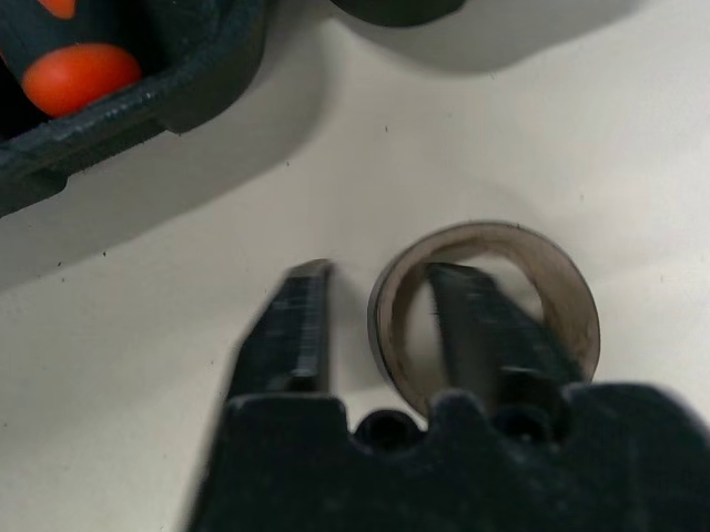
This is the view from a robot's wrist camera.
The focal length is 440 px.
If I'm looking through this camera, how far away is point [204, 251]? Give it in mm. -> About 110 millimetres from the camera.
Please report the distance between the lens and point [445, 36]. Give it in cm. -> The camera is 11.1 centimetres from point [445, 36].
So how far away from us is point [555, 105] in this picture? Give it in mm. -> Depth: 112 millimetres.
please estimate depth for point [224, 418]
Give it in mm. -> Maybe 60 millimetres.
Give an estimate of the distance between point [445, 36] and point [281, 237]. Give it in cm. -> Best guess: 6.6 centimetres.
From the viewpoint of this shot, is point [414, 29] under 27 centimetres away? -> yes
